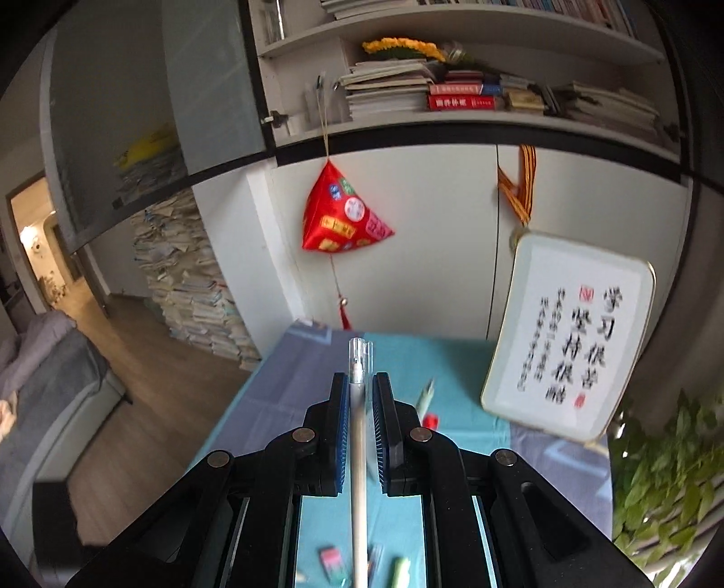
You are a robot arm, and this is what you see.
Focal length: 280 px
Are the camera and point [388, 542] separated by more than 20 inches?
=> No.
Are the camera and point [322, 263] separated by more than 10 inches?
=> Yes.
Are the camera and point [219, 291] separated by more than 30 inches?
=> Yes.
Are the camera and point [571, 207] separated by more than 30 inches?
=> No.
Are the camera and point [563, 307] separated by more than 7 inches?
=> Yes.
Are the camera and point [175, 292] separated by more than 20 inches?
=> Yes.
